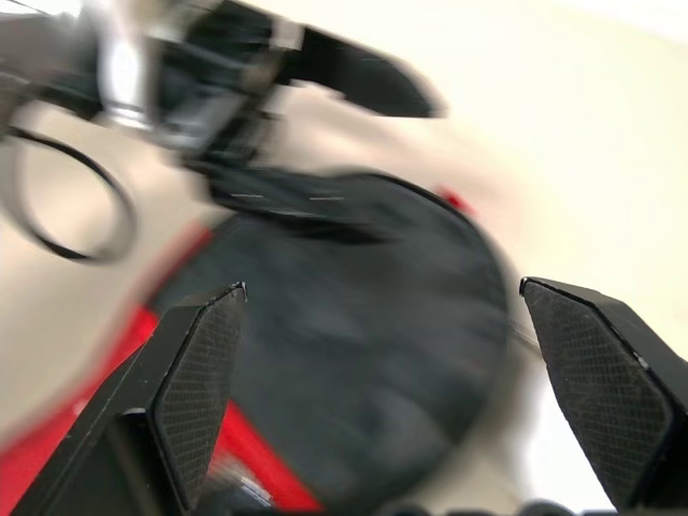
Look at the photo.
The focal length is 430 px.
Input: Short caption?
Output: Blurry wrist-camera view of a cluttered pale surface
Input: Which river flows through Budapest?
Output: The Danube flows through Budapest.
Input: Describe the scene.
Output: A rounded dark grey object lies on a pale surface, with something bright red beside and partly under it. A black mechanical-looking object and a loop of dark cable are at the upper left. Two black textured gripper fingers frame the view, and most of the background is out of focus.
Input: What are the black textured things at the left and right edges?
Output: Gripper fingers
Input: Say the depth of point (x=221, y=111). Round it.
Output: ~17 cm
